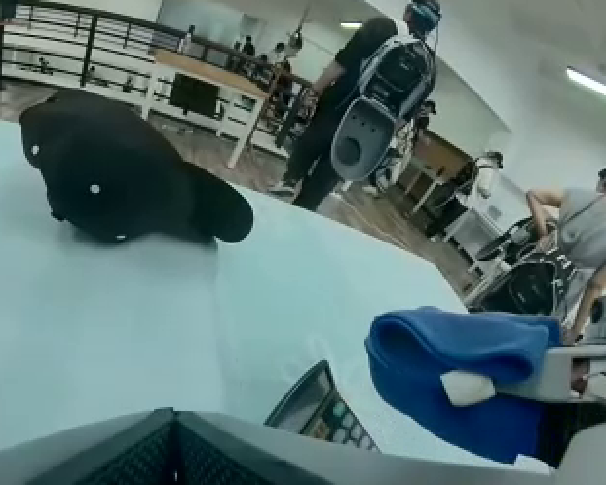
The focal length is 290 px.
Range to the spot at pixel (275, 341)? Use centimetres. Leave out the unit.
31.7
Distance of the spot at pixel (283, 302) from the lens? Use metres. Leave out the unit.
0.379
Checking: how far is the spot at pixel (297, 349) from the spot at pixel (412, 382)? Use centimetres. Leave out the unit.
14.5
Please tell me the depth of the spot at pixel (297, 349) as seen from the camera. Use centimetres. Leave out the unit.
32.7
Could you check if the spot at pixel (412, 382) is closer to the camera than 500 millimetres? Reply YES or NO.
YES
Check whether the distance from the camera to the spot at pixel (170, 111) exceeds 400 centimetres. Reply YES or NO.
NO
